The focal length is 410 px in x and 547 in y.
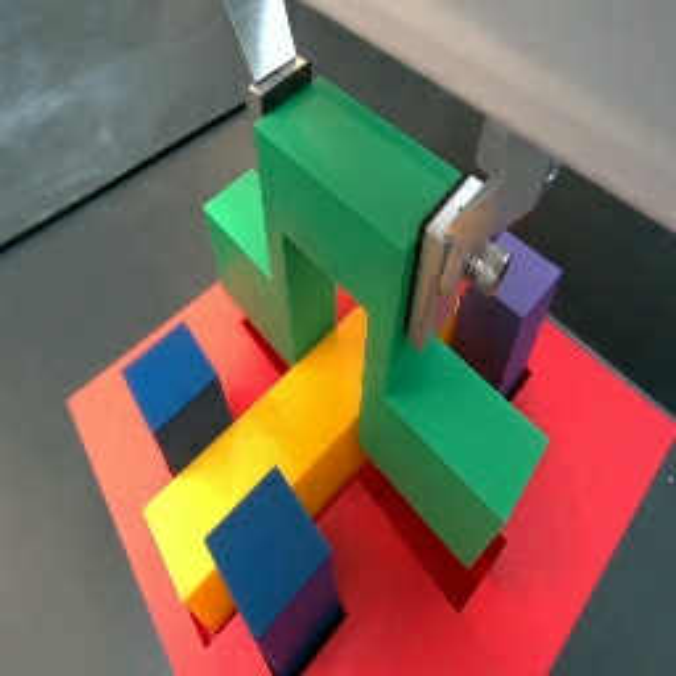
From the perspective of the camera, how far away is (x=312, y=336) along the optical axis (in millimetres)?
203

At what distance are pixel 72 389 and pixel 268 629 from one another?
9.89 inches

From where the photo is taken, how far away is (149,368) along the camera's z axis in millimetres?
168

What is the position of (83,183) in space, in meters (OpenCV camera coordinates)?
(-0.244, -0.114, 0.404)

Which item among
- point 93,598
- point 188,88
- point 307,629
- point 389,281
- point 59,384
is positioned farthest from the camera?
point 188,88

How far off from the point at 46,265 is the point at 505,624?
40.9cm

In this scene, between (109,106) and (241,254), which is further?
(109,106)

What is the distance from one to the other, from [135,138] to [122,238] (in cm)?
9.8

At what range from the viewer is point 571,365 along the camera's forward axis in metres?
0.221

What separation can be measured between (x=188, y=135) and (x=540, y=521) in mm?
433

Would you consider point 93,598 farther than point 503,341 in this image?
Yes

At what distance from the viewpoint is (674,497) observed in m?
0.240

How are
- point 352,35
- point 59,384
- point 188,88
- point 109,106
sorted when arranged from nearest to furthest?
point 59,384 < point 352,35 < point 109,106 < point 188,88

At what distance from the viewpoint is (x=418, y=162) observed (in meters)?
0.125

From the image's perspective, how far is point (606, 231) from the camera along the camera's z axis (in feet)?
0.857

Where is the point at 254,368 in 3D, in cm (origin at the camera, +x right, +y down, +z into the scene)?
(-4.3, 1.3, 23.4)

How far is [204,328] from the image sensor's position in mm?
250

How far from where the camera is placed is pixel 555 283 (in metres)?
0.184

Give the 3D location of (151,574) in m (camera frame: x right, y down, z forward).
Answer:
(-0.080, 0.080, 0.183)

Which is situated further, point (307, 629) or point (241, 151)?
point (241, 151)

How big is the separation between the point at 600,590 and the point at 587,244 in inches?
6.33

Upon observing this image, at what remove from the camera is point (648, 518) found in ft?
0.770

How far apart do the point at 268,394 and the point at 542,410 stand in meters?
0.139
